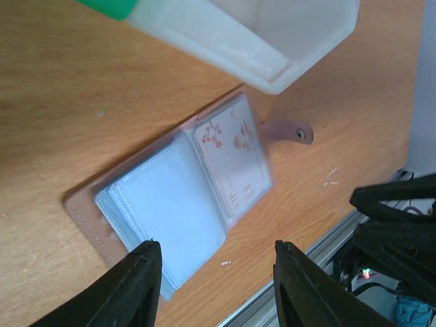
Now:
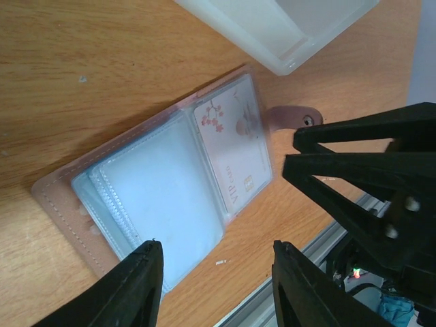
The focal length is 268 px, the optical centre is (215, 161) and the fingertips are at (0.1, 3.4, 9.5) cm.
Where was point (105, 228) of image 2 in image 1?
[122, 234]
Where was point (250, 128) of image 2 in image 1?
[247, 142]
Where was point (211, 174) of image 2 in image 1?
[213, 185]
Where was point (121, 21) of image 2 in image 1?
[130, 62]
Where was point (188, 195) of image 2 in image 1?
[192, 204]
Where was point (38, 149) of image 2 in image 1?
[68, 172]
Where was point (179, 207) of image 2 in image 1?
[184, 215]
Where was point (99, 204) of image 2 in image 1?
[116, 214]
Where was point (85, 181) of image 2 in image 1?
[105, 196]
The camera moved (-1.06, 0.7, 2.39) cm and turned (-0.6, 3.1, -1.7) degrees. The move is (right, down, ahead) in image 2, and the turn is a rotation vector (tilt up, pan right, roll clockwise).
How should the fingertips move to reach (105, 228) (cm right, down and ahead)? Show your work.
In image 1: (122, 234)
Lens distortion: small
With the camera's turn undone = (122, 234) rotated by (0.6, -3.1, 1.7) degrees = (104, 229)
Disparity in x = 104 - 105 = -1 px, too small to triangulate
Depth ≈ 12.9 cm
Right of the camera = (x - centre x) * depth / focal length = (105 - 215) * 12.9 / 268 = -5.3 cm
Down from the camera = (y - centre y) * depth / focal length = (228 - 161) * 12.9 / 268 = 3.2 cm
From the fingertips = (right, down, depth) - fingertips = (-5.3, 3.2, 12.9) - (0.1, 3.4, 9.5) = (-5.4, -0.2, 3.4) cm
Is that point where the fingertips would close? no
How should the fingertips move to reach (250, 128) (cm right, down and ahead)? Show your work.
In image 1: (247, 142)
Lens distortion: small
With the camera's turn undone = (247, 142) rotated by (0.6, -3.1, 1.7) degrees = (233, 140)
Disparity in x = 233 - 250 = -17 px
Pixels from centre = 233 - 215 = 18 px
Depth = (focal length * move right - pixels from centre * move ahead) / disparity = (268 * (-1.06) - 18 * 2.39) / (-17) = (-284.08 - 43.02) / (-17) = -327.1 / (-17) = 19.2 cm
Right of the camera = (x - centre x) * depth / focal length = (250 - 215) * 19.2 / 268 = 2.5 cm
Down from the camera = (y - centre y) * depth / focal length = (128 - 161) * 19.2 / 268 = -2.4 cm
From the fingertips = (right, down, depth) - fingertips = (2.5, -2.4, 19.2) - (0.1, 3.4, 9.5) = (2.4, -5.8, 9.7) cm
Is that point where the fingertips would close? no
